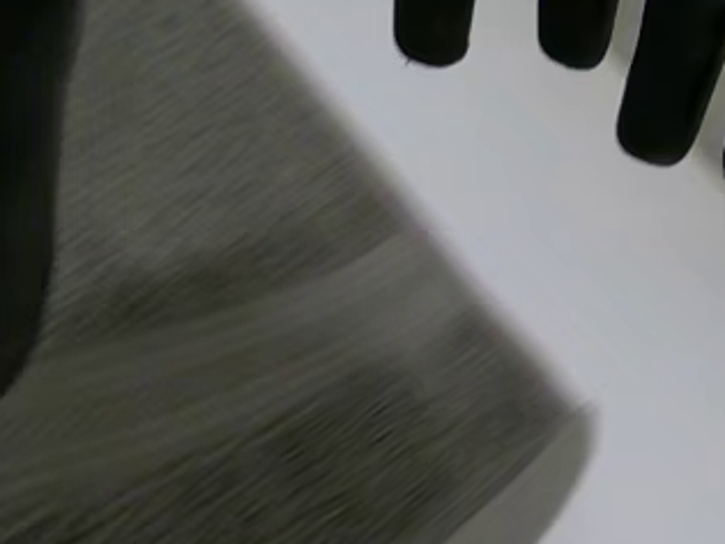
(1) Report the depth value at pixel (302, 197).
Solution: 31.9 centimeters
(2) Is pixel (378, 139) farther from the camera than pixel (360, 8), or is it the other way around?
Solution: Pixel (360, 8)
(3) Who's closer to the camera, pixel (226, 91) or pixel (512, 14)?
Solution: Pixel (226, 91)
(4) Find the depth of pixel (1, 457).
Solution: 19.8 centimeters
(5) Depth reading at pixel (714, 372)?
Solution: 42.7 centimeters
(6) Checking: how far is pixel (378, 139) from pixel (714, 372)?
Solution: 20.0 centimeters
